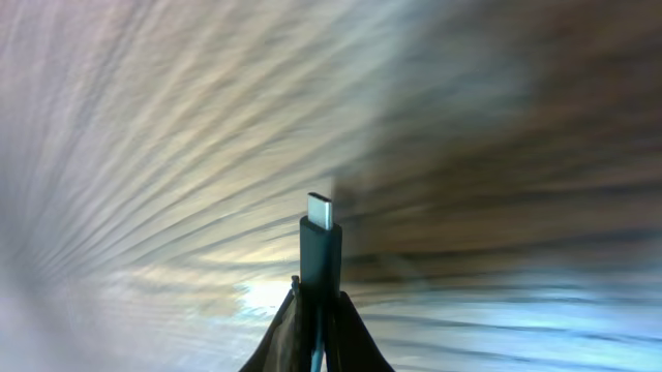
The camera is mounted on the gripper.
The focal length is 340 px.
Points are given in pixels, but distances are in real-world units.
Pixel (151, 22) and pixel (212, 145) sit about 4.2cm from each other.
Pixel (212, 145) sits 11.2cm from the camera.
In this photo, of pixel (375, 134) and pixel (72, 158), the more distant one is pixel (72, 158).
